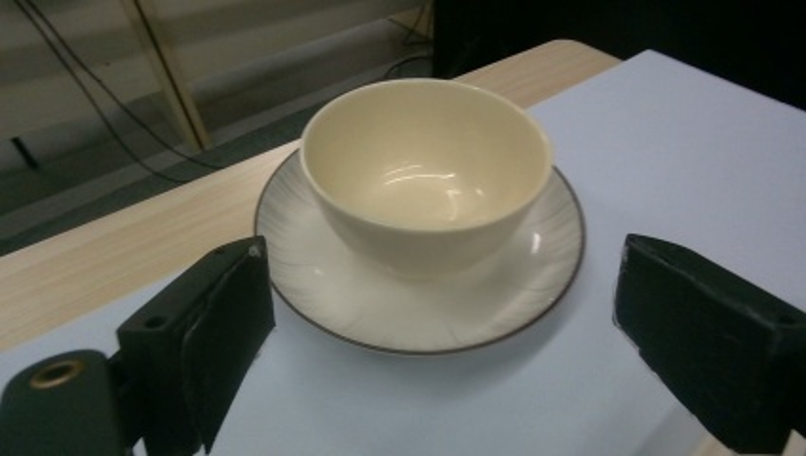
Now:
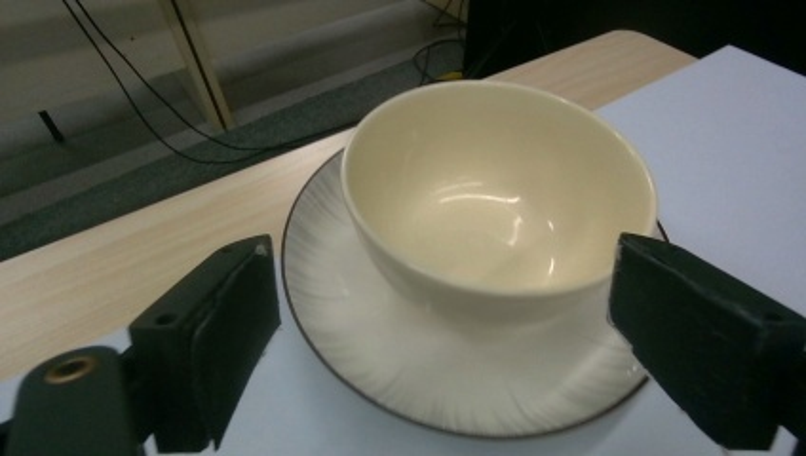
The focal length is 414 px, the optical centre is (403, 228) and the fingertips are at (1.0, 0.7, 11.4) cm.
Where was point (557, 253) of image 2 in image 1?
[488, 215]
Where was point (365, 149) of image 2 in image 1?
[321, 136]
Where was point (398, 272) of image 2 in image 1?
[357, 232]
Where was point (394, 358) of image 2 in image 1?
[356, 306]
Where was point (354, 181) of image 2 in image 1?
[312, 161]
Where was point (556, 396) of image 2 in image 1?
[484, 327]
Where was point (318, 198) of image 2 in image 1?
[285, 184]
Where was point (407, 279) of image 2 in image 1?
[366, 236]
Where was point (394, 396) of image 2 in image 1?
[354, 331]
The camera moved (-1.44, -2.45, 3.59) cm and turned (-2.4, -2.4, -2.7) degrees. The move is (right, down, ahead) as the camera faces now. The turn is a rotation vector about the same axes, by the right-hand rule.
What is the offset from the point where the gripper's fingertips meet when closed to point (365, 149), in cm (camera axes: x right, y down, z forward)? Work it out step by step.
In image 1: (321, 136)
Lens distortion: small
Without the rotation = (321, 136) rotated by (2.4, 2.4, 2.7) degrees = (343, 115)
Parallax in y = 115 − 149 = -34 px
Pixels from centre = 115 − 228 = -113 px
Depth = (focal length × move down − pixels from centre × move ahead) ÷ parallax = (414 × (-2.45) − (-113) × 3.59) ÷ (-34) = (-1014.3 − (-405.67)) ÷ (-34) = -608.63 ÷ (-34) = 17.9 cm
Right of the camera = (x − centre x) × depth ÷ focal length = (365 − 403) × 17.9 ÷ 414 = -1.6 cm
Down from the camera = (y − centre y) × depth ÷ focal length = (149 − 228) × 17.9 ÷ 414 = -3.4 cm
Offset = (right, down, depth) − fingertips = (-1.6, -3.4, 17.9) − (1.0, 0.7, 11.4) = (-2.6, -4.1, 6.5) cm
Between the fingers? no
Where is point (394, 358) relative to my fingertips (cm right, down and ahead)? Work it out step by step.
In image 1: (356, 306)
Lens distortion: small
Without the rotation = (356, 306) rotated by (2.4, 2.4, 2.7) degrees = (371, 286)
Parallax in y = 286 − 358 = -72 px
Pixels from centre = 286 − 228 = 58 px
Depth = (focal length × move down − pixels from centre × move ahead) ÷ parallax = (414 × (-2.45) − 58 × 3.59) ÷ (-72) = (-1014.3 − 208.22) ÷ (-72) = -1222.52 ÷ (-72) = 17.0 cm
Right of the camera = (x − centre x) × depth ÷ focal length = (394 − 403) × 17.0 ÷ 414 = -0.4 cm
Down from the camera = (y − centre y) × depth ÷ focal length = (358 − 228) × 17.0 ÷ 414 = 5.3 cm
Offset = (right, down, depth) − fingertips = (-0.4, 5.3, 17.0) − (1.0, 0.7, 11.4) = (-1.4, 4.6, 5.6) cm
Between the fingers? no
